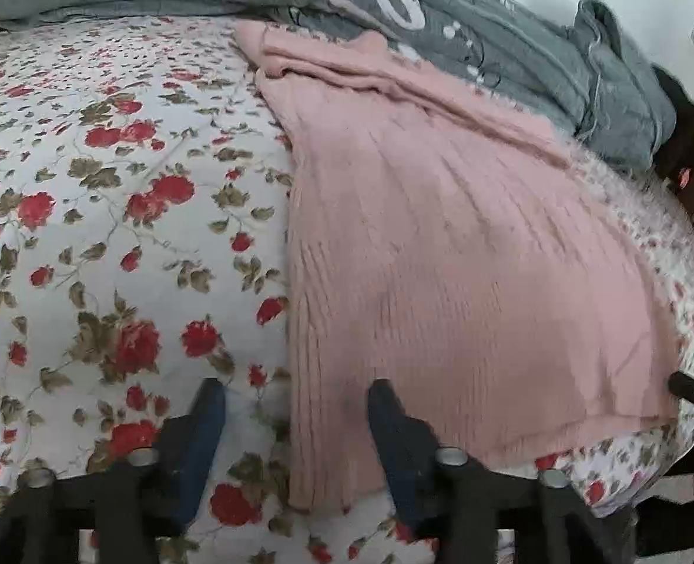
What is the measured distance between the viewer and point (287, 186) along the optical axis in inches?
6.69

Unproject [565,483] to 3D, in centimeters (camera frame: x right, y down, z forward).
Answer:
(5.4, 4.6, 6.5)

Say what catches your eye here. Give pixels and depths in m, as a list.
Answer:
- pink ribbed knit garment (443, 263): 0.171 m
- floral bedspread (66, 216): 0.119 m

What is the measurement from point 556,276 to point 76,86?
362 mm

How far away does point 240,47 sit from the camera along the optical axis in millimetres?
306

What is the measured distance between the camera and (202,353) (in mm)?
118

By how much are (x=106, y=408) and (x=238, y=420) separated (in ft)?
0.156

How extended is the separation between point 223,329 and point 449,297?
0.099 m

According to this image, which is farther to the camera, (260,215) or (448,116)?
(448,116)

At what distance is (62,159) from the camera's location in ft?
0.441

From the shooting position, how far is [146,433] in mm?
99

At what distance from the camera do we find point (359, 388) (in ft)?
0.421

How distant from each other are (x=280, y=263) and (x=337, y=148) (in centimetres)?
10.0

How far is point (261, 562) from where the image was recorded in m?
0.098

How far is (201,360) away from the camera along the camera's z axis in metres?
0.117

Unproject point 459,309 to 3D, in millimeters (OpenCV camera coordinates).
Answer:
(52, 12, 160)

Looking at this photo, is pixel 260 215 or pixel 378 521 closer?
pixel 378 521
